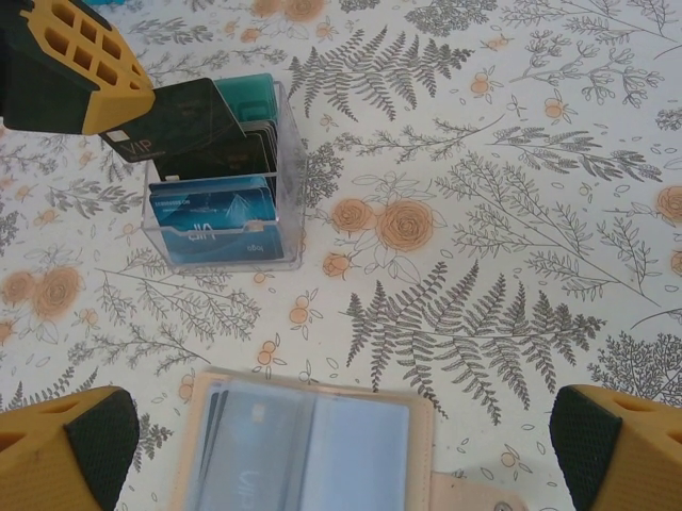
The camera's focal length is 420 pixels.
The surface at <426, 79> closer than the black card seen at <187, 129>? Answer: No
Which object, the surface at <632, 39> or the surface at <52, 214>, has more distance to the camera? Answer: surface at <52, 214>
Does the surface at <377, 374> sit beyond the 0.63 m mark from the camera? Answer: No
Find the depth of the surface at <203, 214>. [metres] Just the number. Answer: 0.295
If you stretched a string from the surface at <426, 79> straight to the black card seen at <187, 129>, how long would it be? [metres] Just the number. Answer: 0.197
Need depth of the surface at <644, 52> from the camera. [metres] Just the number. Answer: 0.308
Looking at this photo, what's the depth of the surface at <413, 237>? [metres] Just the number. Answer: 0.296
